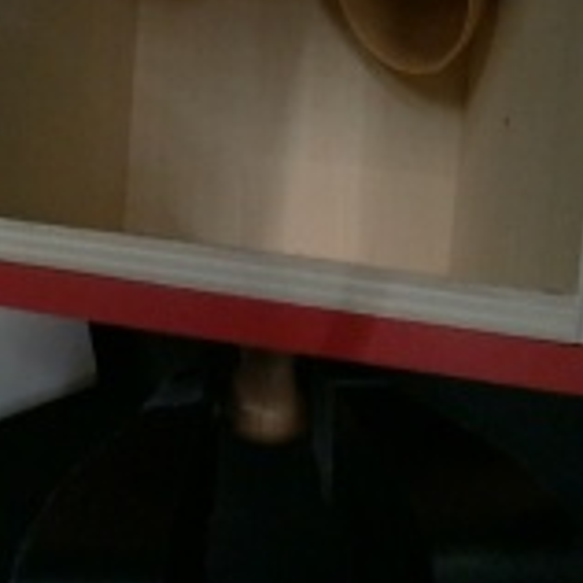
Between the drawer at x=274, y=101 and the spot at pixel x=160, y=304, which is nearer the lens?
The spot at pixel x=160, y=304.
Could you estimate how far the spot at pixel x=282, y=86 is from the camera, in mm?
182 millimeters.
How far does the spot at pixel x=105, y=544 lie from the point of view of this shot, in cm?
7.2 centimeters.
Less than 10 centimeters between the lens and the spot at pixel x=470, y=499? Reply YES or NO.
YES.
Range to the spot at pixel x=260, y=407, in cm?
13.3 centimeters.
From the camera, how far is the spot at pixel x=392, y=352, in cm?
9.5 centimeters.
